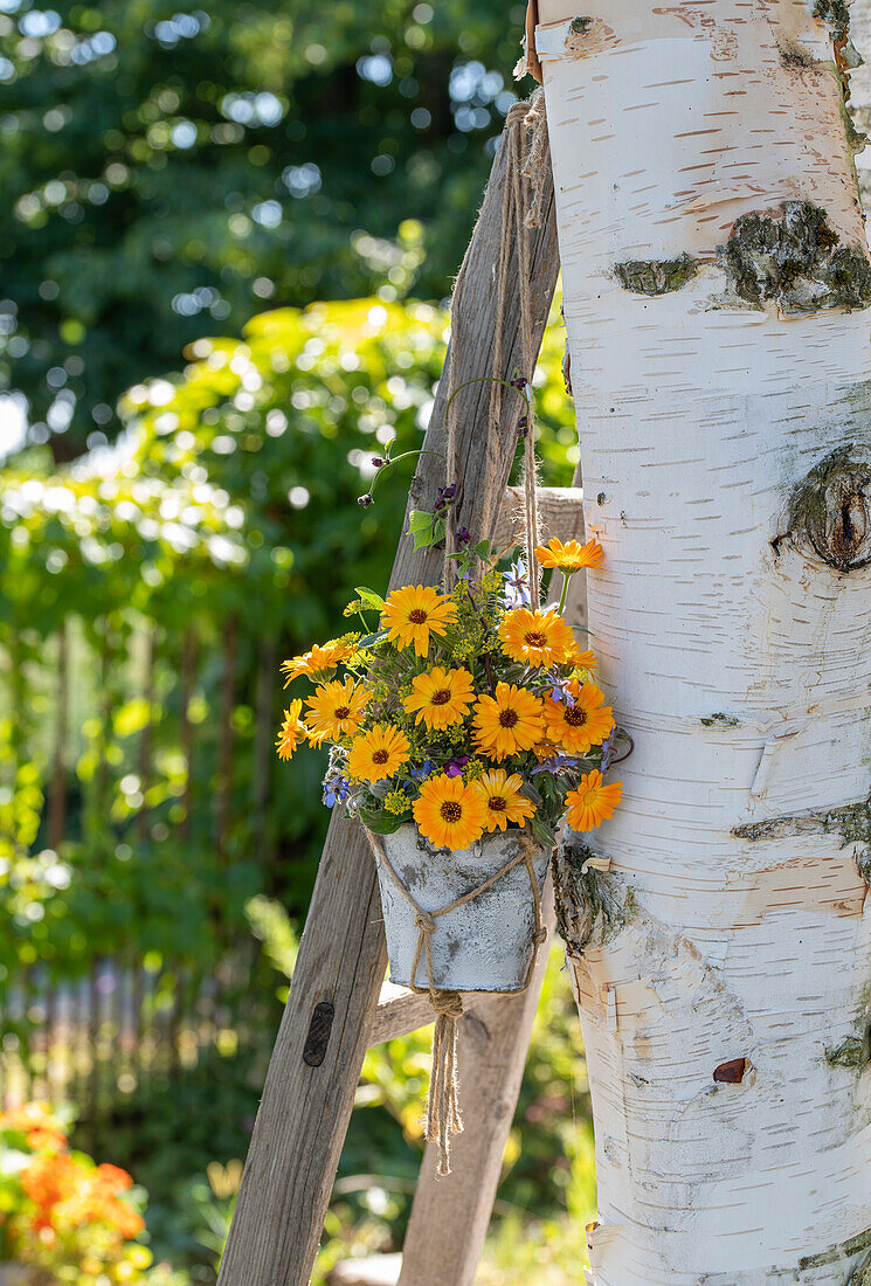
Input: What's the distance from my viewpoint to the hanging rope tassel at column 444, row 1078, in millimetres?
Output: 1165 millimetres
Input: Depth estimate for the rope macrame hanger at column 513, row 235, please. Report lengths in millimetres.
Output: 1219 millimetres
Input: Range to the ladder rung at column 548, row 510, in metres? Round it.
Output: 1.36 metres
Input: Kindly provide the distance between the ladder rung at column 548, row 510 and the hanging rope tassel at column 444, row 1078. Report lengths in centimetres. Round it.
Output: 45 centimetres
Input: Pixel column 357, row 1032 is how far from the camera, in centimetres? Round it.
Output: 124 centimetres
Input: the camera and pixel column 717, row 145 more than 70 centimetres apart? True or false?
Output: True
